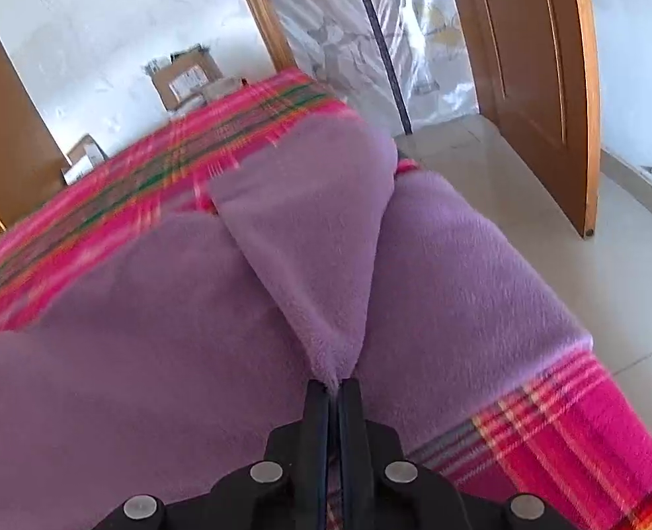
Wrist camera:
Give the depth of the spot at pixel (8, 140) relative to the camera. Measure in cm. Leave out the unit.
108.3
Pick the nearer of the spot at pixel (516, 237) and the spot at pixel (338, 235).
spot at pixel (338, 235)
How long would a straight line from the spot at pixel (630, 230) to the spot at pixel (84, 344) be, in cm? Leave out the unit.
134.3
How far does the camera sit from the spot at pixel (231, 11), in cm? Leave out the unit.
122.4
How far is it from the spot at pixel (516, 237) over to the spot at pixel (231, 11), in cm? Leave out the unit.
123.5
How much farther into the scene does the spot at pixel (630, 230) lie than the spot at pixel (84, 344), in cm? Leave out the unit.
81.2
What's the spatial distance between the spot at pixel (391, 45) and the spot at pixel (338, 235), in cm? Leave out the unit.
176.6
